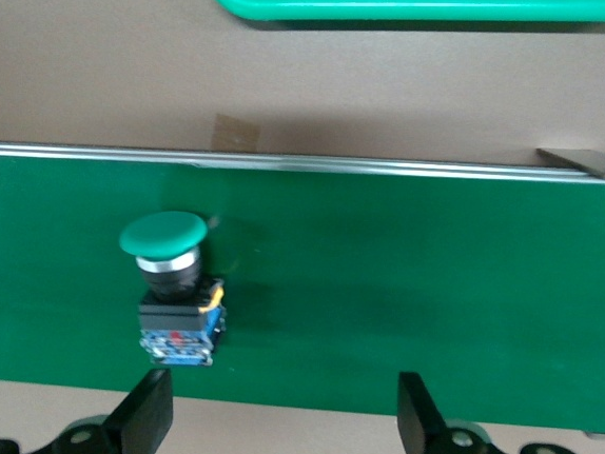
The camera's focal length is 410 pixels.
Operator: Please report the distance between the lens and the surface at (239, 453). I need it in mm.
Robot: 370 mm
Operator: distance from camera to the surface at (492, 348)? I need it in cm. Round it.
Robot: 22 cm
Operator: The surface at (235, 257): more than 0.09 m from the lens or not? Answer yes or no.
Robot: yes
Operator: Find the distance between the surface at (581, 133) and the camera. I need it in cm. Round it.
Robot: 24 cm
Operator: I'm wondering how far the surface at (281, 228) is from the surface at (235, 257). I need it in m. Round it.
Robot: 0.03 m
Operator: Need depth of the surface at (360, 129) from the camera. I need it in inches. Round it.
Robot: 10 in
